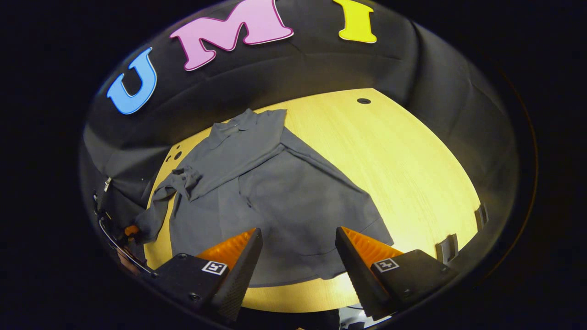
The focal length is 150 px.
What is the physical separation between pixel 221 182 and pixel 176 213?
8.16 inches

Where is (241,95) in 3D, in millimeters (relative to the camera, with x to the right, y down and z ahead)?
(-202, -318, 471)

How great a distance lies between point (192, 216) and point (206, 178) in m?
0.135

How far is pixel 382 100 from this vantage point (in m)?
0.458

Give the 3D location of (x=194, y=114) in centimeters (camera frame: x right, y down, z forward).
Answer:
(-42.4, -26.3, 47.9)

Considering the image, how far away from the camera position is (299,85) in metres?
0.492

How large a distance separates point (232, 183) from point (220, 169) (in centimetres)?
7.9

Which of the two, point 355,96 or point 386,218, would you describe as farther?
point 355,96

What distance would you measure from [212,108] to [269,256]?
1.993ft

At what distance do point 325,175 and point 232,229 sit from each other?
24.0 centimetres

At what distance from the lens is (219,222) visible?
28.6 cm

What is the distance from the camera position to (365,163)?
30.6cm

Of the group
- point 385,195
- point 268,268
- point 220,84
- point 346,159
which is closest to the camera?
point 268,268

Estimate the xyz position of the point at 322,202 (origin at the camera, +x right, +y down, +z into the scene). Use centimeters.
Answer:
(5.3, 7.4, 27.0)

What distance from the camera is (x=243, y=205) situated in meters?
0.300

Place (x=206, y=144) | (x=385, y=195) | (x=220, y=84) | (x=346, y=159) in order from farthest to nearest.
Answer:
(x=206, y=144), (x=220, y=84), (x=346, y=159), (x=385, y=195)

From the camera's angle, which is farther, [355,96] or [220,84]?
[355,96]

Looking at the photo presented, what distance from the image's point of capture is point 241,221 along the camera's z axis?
0.277 m

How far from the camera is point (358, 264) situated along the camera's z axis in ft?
0.238

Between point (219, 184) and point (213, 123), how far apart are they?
1.351 ft

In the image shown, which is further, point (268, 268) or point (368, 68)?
point (368, 68)

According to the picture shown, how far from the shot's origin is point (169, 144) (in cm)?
60.4

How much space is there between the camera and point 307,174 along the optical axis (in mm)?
320
